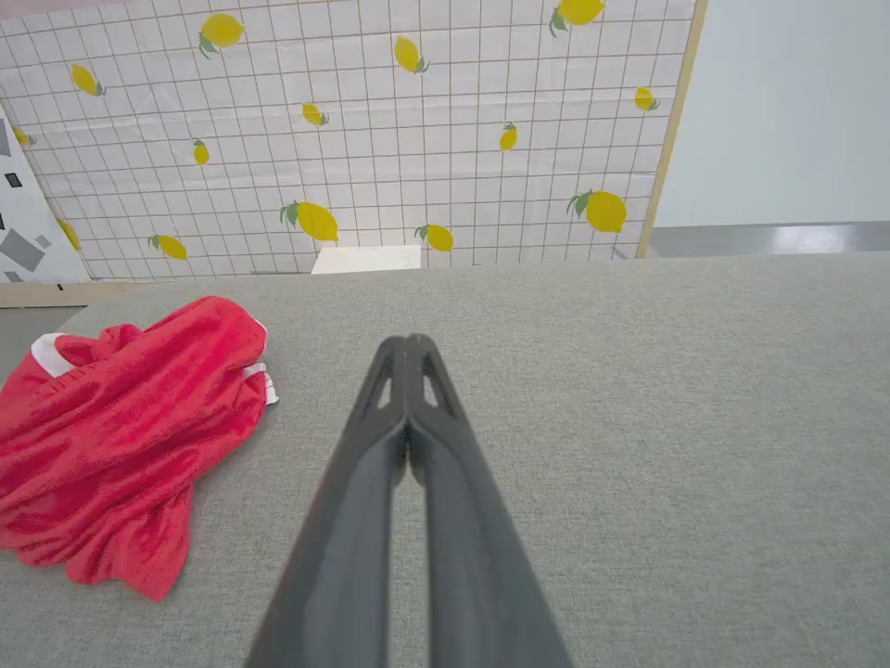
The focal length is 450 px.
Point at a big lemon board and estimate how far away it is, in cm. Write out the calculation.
Location: (247, 135)
Edges: (16, 142), (667, 134)
Size in pixels = sqrt((667 - 16)**2 + (142 - 134)**2) = 651 px
Actual size ~ 123.2 cm
Distance from the camera = focal length * actual size / size in pixels = 450 * 123.2 / 651 = 85.2 cm
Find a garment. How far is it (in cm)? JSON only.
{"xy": [127, 406], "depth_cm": 21.7}
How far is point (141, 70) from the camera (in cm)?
78.3
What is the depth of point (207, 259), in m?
1.007
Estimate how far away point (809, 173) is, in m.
0.988
